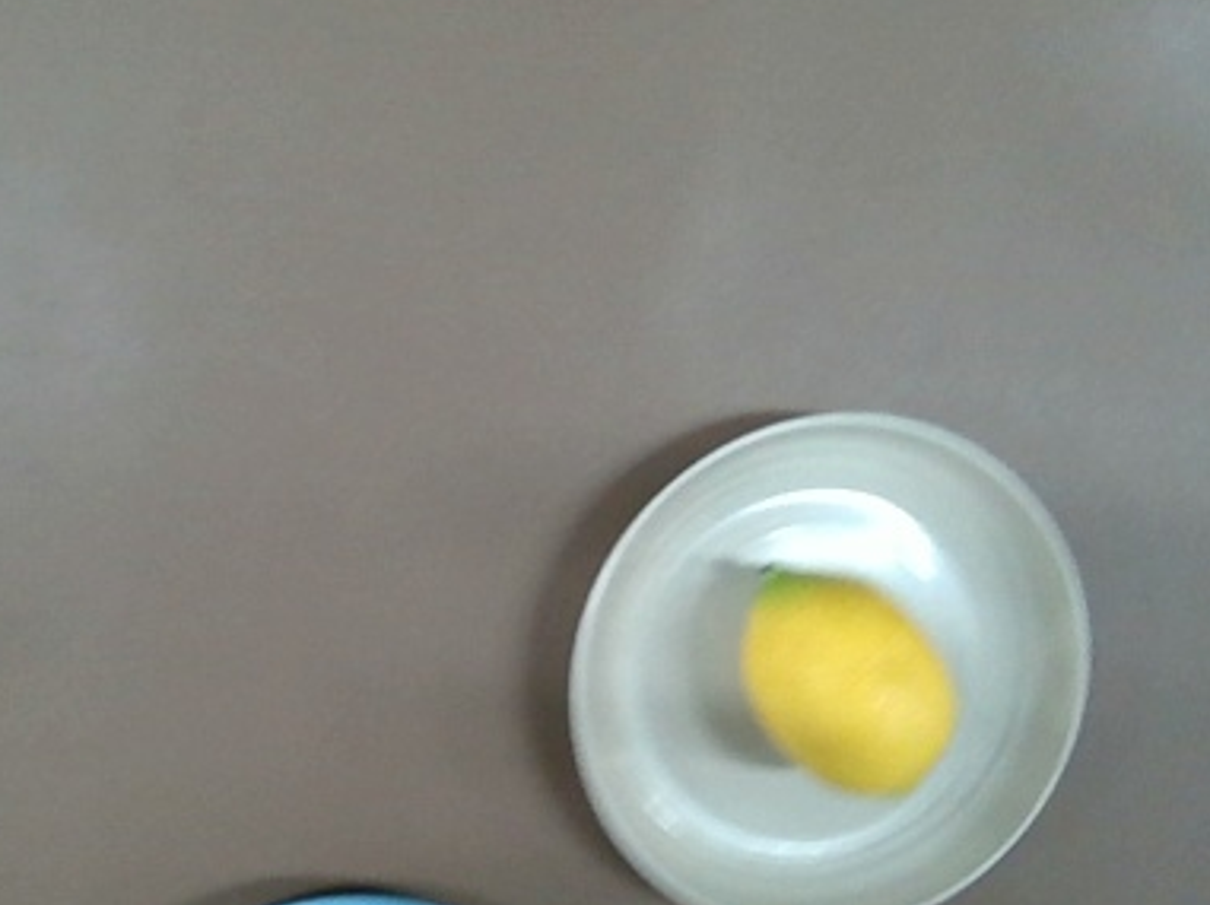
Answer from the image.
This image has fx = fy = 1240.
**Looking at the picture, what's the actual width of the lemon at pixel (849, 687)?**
8.2 centimeters.

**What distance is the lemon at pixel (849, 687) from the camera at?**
41.0 centimeters.

